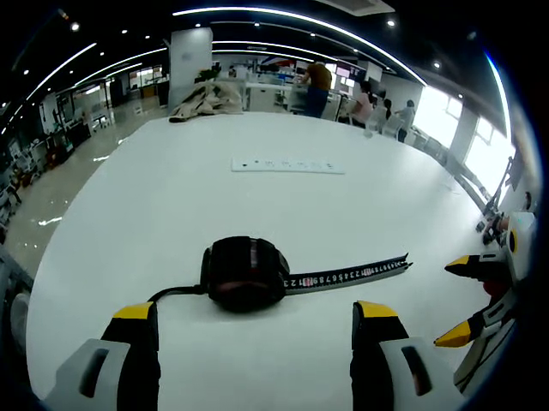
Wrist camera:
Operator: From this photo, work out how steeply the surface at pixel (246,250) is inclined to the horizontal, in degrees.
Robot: 4°.
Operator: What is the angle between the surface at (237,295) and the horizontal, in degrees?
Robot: 86°.
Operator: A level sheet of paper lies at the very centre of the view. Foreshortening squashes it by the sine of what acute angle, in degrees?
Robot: 41°.
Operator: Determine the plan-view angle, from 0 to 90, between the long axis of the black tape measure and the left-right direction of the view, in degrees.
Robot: 7°.
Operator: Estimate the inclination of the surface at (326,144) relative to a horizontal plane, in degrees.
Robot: 0°.
